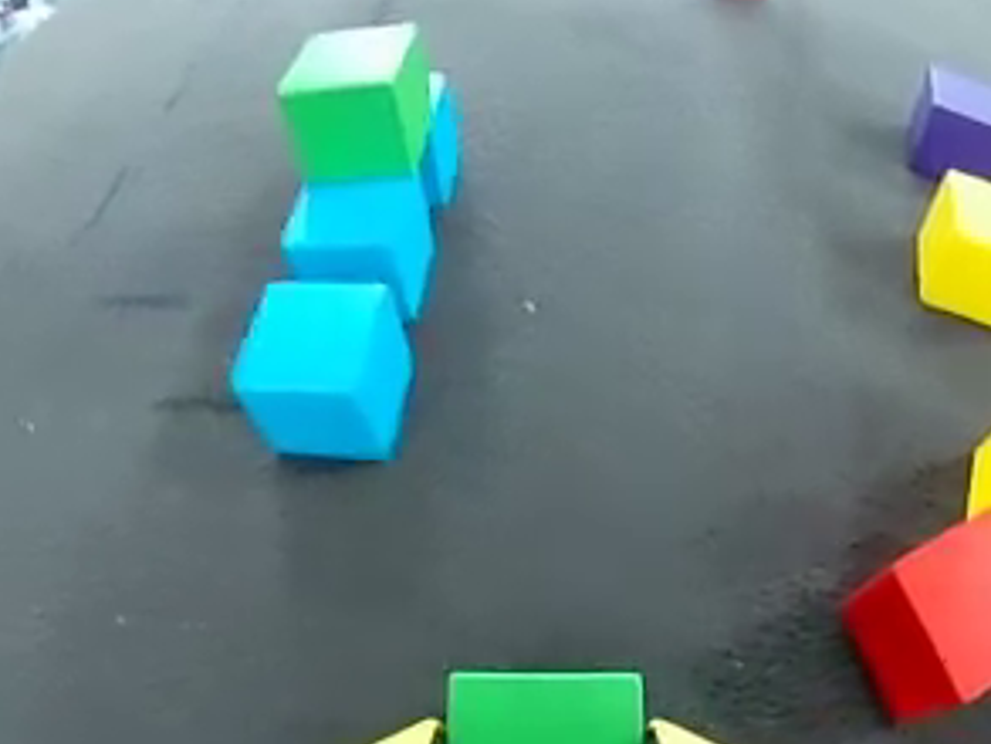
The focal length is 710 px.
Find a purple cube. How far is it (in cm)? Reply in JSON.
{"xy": [958, 126], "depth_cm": 18.6}
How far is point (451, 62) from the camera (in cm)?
24.6
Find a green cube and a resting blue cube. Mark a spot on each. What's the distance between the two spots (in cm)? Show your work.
Green cube: at (546, 742), depth: about 10.8 cm
Resting blue cube: at (326, 360), depth: about 14.4 cm
Offset in the image plane: about 8.1 cm
Depth offset = 14.4 - 10.8 = 3.6 cm
Distance = sqrt(offset in the image plane^2 + depth offset^2) = sqrt(8.1^2 + 3.6^2) = 8.9 cm
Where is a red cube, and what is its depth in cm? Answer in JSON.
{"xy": [958, 613], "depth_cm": 11.2}
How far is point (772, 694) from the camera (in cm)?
13.7
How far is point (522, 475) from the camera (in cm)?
16.3
